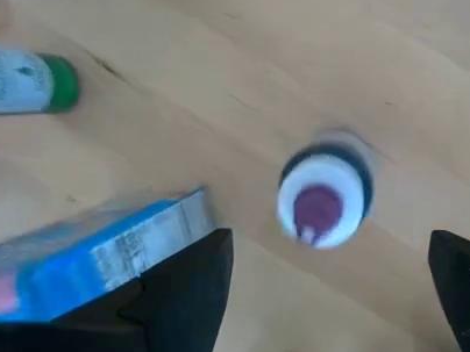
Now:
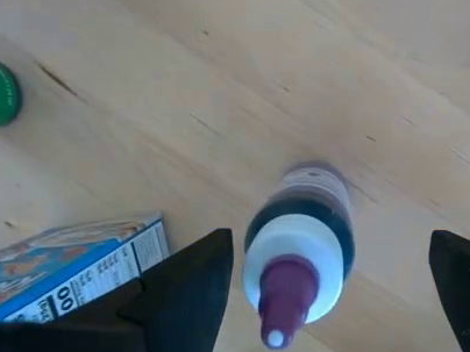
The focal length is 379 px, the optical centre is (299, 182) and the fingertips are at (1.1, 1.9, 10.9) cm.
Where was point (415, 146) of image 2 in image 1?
[429, 109]
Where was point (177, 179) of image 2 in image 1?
[216, 152]
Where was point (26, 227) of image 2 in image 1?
[86, 201]
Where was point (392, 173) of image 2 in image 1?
[408, 135]
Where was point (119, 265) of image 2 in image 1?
[172, 221]
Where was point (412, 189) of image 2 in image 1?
[427, 149]
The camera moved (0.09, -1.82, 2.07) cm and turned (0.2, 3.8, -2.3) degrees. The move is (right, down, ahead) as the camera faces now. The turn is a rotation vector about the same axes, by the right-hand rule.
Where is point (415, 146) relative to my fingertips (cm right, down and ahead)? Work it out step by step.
Same point in image 1: (429, 109)
Lens distortion: small
Corrected for the turn = (429, 109) rotated by (-0.2, -3.8, 2.3) degrees = (404, 117)
Disparity in y = 117 - 146 = -29 px
Pixels from centre = 117 - 182 = -65 px
Depth = (focal length · move down - pixels from centre · move ahead) / disparity = (379 · (-1.82) - (-65) · 2.07) / (-29) = (-689.78 - (-134.55)) / (-29) = -555.23 / (-29) = 19.1 cm
Right of the camera = (x - centre x) · depth / focal length = (415 - 299) · 19.1 / 379 = 5.8 cm
Down from the camera = (y - centre y) · depth / focal length = (146 - 182) · 19.1 / 379 = -1.8 cm
Offset = (right, down, depth) - fingertips = (5.8, -1.8, 19.1) - (1.1, 1.9, 10.9) = (4.7, -3.7, 8.2) cm
Is that point where the fingertips would close? no
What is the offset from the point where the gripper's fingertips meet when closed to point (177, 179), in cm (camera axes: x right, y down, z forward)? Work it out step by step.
Same point in image 1: (216, 152)
Lens distortion: small
Corrected for the turn = (216, 152) rotated by (-0.2, -3.8, 2.3) degrees = (191, 149)
Disparity in y = 149 - 179 = -30 px
Pixels from centre = 149 - 182 = -33 px
Depth = (focal length · move down - pixels from centre · move ahead) / disparity = (379 · (-1.82) - (-33) · 2.07) / (-30) = (-689.78 - (-68.31)) / (-30) = -621.47 / (-30) = 20.7 cm
Right of the camera = (x - centre x) · depth / focal length = (177 - 299) · 20.7 / 379 = -6.7 cm
Down from the camera = (y - centre y) · depth / focal length = (179 - 182) · 20.7 / 379 = -0.2 cm
Offset = (right, down, depth) - fingertips = (-6.7, -0.2, 20.7) - (1.1, 1.9, 10.9) = (-7.8, -2.1, 9.8) cm
Is that point where the fingertips would close? no
